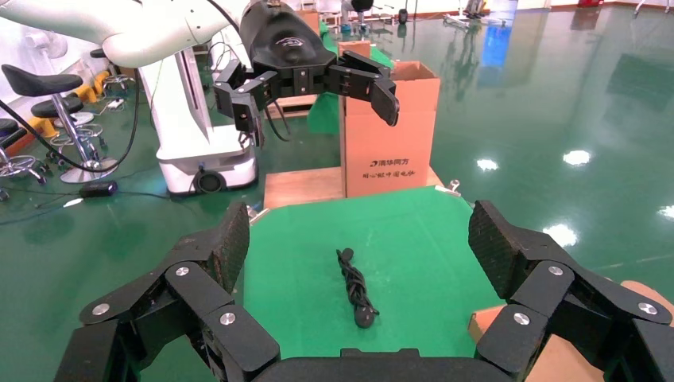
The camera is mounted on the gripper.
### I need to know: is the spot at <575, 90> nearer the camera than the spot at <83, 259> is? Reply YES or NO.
NO.

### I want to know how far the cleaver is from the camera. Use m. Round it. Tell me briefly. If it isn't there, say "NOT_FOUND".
NOT_FOUND

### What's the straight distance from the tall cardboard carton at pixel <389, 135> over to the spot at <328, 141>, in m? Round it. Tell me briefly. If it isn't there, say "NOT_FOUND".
The tall cardboard carton at pixel <389, 135> and the spot at <328, 141> are 1.3 metres apart.

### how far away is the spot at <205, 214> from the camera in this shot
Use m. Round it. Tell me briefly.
From the lens, the spot at <205, 214> is about 2.1 metres away.

